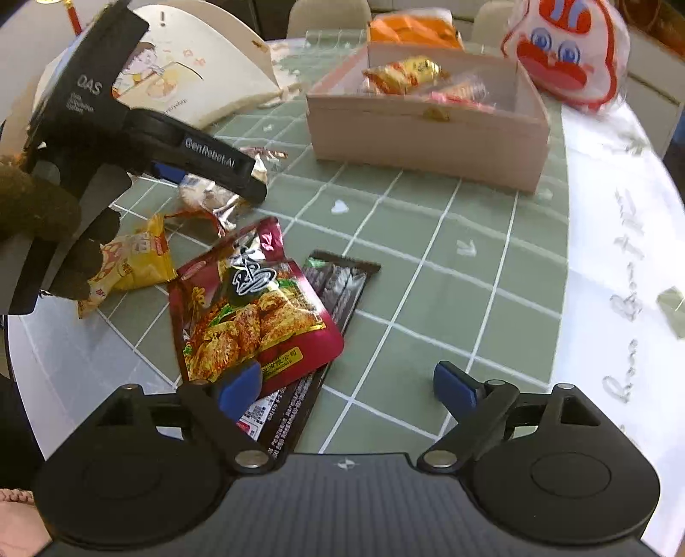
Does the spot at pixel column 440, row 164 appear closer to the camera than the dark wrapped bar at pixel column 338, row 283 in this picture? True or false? false
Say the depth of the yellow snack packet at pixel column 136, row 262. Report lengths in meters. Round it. 0.21 m
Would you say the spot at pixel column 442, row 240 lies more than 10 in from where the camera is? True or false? false
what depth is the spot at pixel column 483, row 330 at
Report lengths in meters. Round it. 0.17 m
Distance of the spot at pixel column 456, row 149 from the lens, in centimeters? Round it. 23 cm
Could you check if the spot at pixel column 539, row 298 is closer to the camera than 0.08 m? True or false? false
